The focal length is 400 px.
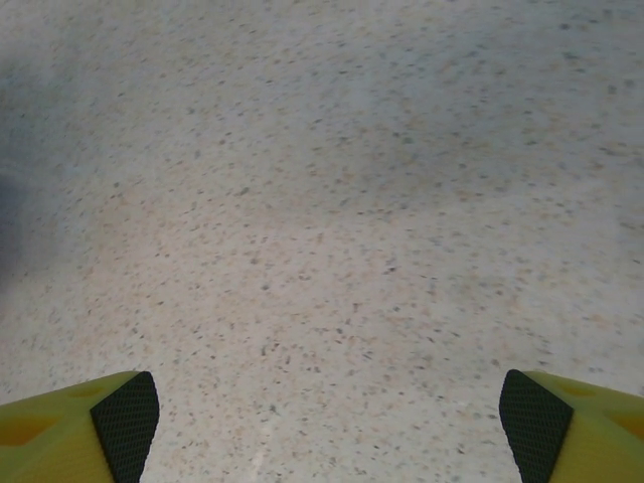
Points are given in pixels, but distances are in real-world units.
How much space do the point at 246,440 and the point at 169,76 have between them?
24.6 cm

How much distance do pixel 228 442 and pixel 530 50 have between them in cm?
26.6

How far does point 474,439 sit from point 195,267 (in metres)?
0.183

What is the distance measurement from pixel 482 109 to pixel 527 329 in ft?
0.362

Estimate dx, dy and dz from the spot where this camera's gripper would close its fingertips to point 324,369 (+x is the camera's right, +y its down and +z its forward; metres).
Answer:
(-0.001, 0.032, 0.119)

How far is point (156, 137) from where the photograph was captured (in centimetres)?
27.5

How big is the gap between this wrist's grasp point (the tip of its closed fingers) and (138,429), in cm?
4.3

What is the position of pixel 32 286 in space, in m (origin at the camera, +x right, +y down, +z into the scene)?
(-0.226, 0.032, 0.302)

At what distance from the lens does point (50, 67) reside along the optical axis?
32.6 cm

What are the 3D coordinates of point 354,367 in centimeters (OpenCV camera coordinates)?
(1.6, 6.4, 20.7)

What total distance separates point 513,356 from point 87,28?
383mm

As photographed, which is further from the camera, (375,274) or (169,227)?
(169,227)

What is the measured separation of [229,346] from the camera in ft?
0.770

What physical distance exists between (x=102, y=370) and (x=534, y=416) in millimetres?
276

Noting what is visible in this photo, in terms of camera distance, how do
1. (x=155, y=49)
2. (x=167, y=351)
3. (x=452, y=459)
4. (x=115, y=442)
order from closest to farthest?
1. (x=115, y=442)
2. (x=452, y=459)
3. (x=167, y=351)
4. (x=155, y=49)

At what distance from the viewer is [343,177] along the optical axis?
0.221 meters

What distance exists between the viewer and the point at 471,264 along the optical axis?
192 millimetres

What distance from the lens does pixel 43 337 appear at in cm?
29.2

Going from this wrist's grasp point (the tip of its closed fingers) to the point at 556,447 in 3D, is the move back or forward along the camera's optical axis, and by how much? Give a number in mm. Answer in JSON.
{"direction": "back", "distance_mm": 21}

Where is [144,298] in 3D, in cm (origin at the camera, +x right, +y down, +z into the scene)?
(-12.0, 3.5, 26.2)

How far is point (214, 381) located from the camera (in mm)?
235

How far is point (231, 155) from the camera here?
9.85 inches

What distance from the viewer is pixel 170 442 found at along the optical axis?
0.241 meters

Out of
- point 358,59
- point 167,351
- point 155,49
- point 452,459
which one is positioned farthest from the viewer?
point 155,49

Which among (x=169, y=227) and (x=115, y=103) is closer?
(x=169, y=227)

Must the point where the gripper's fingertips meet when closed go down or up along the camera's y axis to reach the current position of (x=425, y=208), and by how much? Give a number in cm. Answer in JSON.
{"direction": "up", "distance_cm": 5.4}

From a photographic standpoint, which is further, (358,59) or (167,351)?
(167,351)
